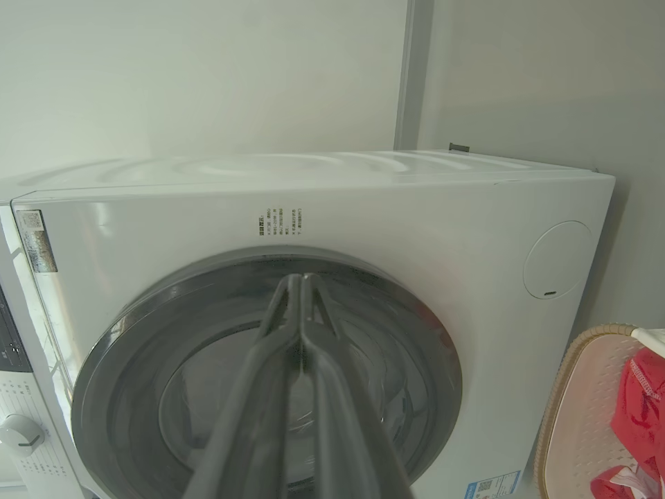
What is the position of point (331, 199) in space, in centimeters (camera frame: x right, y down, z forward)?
(-0.2, -5.2, 35.2)

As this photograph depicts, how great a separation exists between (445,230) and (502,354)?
0.217 metres

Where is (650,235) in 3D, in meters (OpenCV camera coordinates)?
(0.407, -0.018, 0.442)

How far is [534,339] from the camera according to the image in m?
0.477

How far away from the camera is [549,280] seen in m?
0.437

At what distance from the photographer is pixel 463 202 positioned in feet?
1.239

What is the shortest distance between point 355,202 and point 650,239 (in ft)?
1.303

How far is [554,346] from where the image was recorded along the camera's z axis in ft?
1.603

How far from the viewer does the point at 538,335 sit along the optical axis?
1.559 feet

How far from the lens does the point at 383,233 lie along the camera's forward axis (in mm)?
368

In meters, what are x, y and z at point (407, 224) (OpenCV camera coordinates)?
(0.081, -0.027, 0.374)

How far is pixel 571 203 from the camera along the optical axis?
397 mm

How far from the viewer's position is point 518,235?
40.5cm

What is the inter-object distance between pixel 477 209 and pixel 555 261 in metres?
0.135

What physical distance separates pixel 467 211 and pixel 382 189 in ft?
0.337

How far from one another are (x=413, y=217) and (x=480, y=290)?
13.6 centimetres

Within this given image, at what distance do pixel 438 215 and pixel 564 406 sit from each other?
0.243 meters

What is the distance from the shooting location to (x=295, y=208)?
35.0 cm
